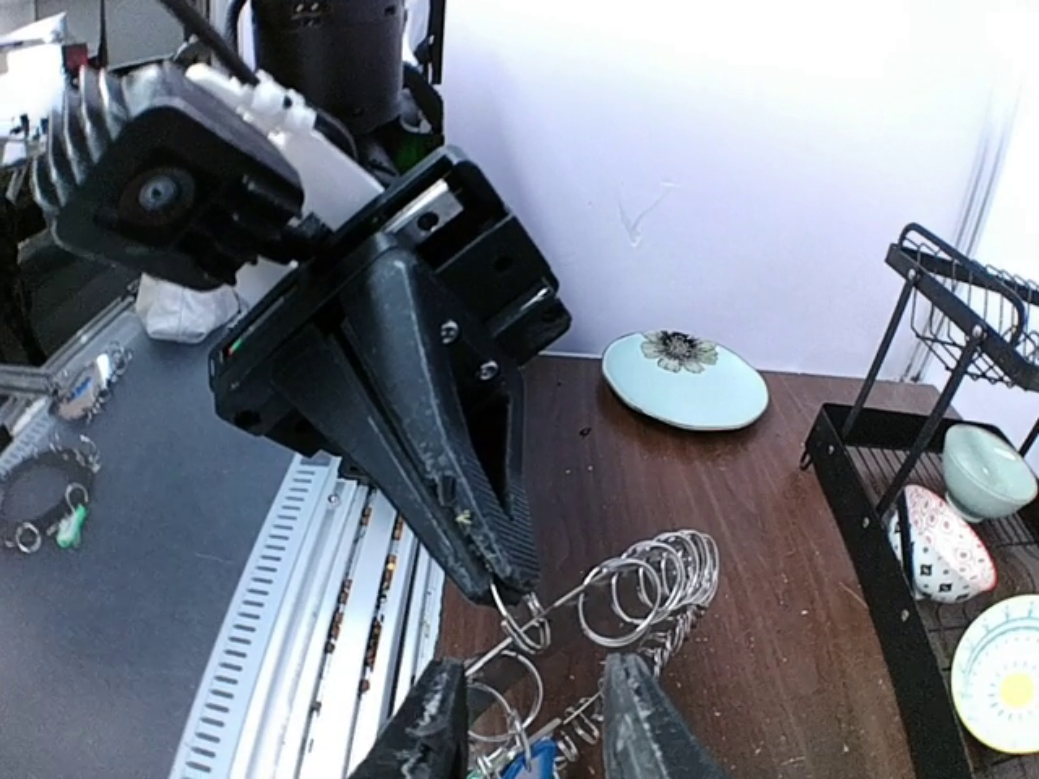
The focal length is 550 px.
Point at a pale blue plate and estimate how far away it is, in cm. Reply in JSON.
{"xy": [684, 380], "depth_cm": 63.1}
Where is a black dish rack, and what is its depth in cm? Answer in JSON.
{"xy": [867, 453], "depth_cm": 52.4}
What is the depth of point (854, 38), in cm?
50.2
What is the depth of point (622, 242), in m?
0.667
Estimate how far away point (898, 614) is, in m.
0.321
